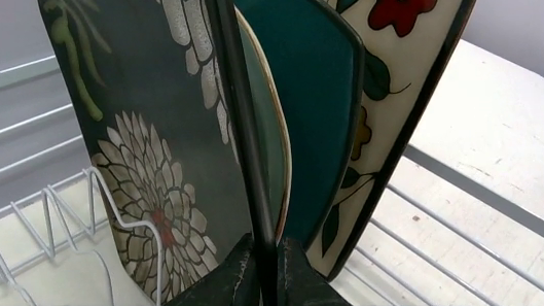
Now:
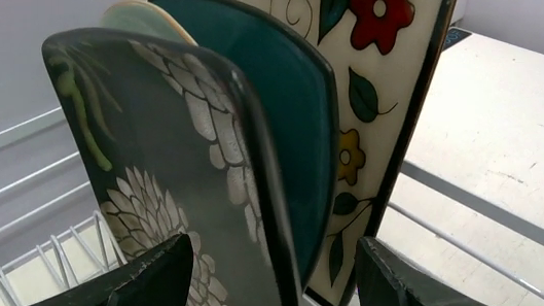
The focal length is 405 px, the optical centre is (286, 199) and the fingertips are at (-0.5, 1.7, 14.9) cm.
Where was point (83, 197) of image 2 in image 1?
[73, 151]
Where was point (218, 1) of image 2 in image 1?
out of view
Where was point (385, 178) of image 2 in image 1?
[390, 155]
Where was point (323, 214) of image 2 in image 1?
[333, 184]
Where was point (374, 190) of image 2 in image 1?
[378, 165]
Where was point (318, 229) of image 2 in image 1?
[324, 200]
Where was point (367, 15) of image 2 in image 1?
out of view
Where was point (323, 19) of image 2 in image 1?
out of view
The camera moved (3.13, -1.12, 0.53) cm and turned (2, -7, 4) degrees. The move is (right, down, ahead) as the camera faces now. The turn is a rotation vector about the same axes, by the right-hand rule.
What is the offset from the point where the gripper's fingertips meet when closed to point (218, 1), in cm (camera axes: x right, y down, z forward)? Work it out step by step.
In image 1: out of view, so can't triangulate
Estimated depth: about 21.0 cm
Right of the camera = (x - centre x) * depth / focal length = (218 - 286) * 21.0 / 405 = -3.5 cm
Down from the camera = (y - centre y) * depth / focal length = (1 - 199) * 21.0 / 405 = -10.3 cm
From the fingertips = (right, down, depth) - fingertips = (-3.5, -10.3, 21.0) - (-0.5, 1.7, 14.9) = (-3.0, -12.0, 6.1) cm
Would the fingertips close on that exact spot? no
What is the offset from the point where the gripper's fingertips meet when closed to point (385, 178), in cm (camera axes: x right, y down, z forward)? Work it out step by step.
In image 1: (390, 155)
Lens distortion: small
Corrected for the turn = (390, 155) rotated by (-2, 7, -4) degrees = (441, 159)
Shift in x = 441 - 385 = 56 px
Pixels from centre = 441 - 286 = 155 px
Depth = (focal length * move right - pixels from centre * move ahead) / shift = (405 * 3.13 - 155 * 0.53) / 56 = (1267.65 - 82.15) / 56 = 1185.5 / 56 = 21.2 cm
Right of the camera = (x - centre x) * depth / focal length = (385 - 286) * 21.2 / 405 = 5.2 cm
Down from the camera = (y - centre y) * depth / focal length = (178 - 199) * 21.2 / 405 = -1.1 cm
From the fingertips = (right, down, depth) - fingertips = (5.2, -1.1, 21.2) - (-0.5, 1.7, 14.9) = (5.7, -2.8, 6.3) cm
Would the fingertips close on that exact spot? no
